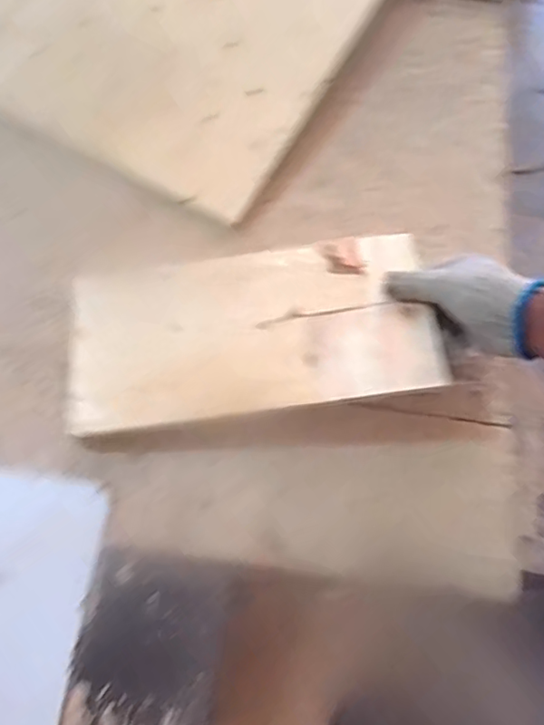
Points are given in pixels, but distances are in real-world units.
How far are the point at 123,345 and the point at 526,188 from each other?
5.016 feet

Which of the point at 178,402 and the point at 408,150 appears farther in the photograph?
the point at 408,150

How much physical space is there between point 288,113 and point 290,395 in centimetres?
35.2

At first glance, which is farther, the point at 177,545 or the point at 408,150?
the point at 408,150

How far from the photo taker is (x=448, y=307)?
504 millimetres

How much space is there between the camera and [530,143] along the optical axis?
169.8 centimetres

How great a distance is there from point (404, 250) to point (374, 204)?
0.125 meters

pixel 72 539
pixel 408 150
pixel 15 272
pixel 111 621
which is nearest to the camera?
pixel 111 621

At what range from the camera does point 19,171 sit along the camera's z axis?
24.94 inches

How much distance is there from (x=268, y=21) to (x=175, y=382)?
485 millimetres

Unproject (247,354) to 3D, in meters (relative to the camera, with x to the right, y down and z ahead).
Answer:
(-0.024, -0.007, 0.534)

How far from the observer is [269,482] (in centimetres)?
51.6

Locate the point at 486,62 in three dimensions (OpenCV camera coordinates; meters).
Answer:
(0.275, -0.384, 0.724)

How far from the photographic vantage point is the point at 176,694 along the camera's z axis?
457 millimetres

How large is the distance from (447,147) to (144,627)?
0.601 m

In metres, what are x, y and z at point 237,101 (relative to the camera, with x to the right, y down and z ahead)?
(-0.041, -0.309, 0.670)

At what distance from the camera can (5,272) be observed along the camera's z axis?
1.965 ft

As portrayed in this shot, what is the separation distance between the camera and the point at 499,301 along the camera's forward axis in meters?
0.470

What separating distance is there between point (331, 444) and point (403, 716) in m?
0.900

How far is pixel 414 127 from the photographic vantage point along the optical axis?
2.225 ft

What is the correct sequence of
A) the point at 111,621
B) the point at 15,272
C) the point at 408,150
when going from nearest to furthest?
1. the point at 111,621
2. the point at 15,272
3. the point at 408,150

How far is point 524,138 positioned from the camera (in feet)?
5.558
